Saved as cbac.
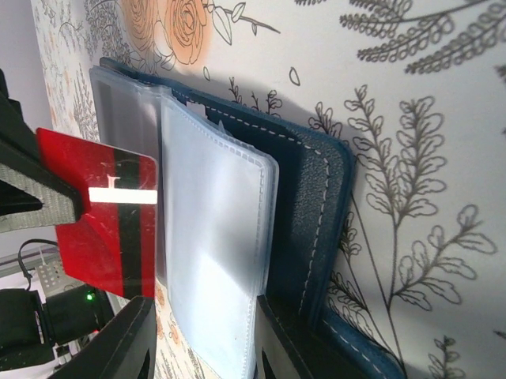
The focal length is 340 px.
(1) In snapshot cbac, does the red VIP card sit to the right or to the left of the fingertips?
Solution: left
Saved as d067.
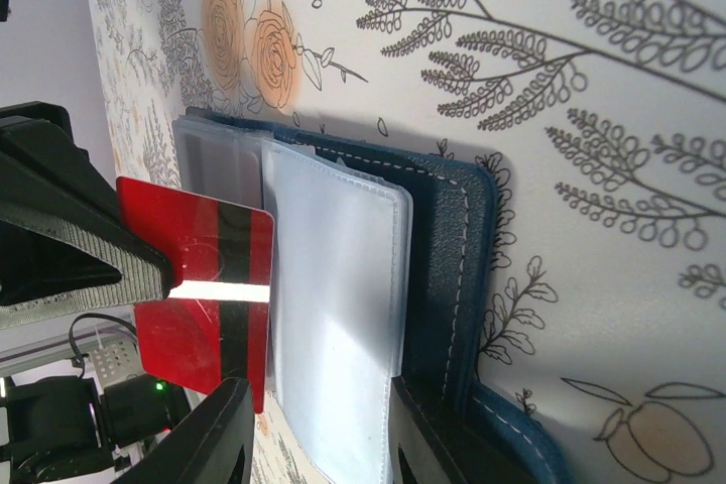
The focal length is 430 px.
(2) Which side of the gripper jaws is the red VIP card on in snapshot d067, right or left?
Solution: left
